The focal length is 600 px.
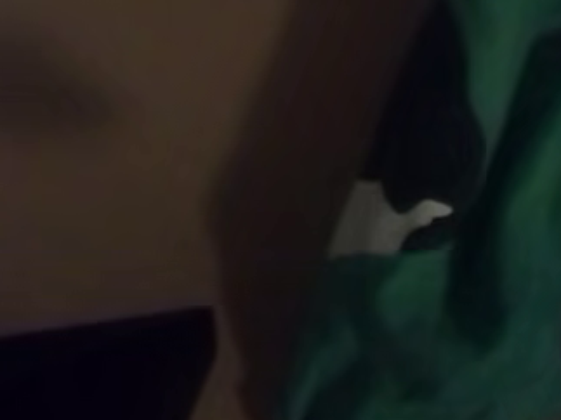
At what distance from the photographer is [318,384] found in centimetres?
22.4

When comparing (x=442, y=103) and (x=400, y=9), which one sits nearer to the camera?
(x=442, y=103)

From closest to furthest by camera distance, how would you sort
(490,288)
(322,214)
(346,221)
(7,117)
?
(490,288) → (346,221) → (322,214) → (7,117)

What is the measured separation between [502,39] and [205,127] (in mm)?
142

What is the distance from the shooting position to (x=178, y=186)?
0.277 meters

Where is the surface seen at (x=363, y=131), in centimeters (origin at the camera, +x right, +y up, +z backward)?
(3.7, 3.5, -26.2)

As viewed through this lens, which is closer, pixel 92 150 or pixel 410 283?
pixel 410 283

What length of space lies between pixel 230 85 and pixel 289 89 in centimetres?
2.9

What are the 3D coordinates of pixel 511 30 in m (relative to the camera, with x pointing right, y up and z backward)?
(0.081, 0.064, -0.194)

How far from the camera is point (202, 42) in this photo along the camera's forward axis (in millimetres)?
284

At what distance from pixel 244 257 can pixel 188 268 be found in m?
0.027

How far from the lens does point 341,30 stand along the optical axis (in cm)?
26.9

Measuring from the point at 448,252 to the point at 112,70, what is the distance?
0.639 feet

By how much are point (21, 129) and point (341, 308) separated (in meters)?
0.203

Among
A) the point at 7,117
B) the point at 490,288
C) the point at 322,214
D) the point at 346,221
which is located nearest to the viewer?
the point at 490,288

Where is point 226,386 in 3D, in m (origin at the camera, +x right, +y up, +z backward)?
(-0.026, -0.079, -0.261)

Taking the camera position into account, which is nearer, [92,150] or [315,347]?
[315,347]

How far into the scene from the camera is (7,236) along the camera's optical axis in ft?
0.969

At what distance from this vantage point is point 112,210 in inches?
11.15

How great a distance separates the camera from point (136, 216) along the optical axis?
28.0cm

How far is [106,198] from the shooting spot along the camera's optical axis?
0.285m

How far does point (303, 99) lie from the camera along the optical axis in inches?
10.60

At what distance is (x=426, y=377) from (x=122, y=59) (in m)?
0.211
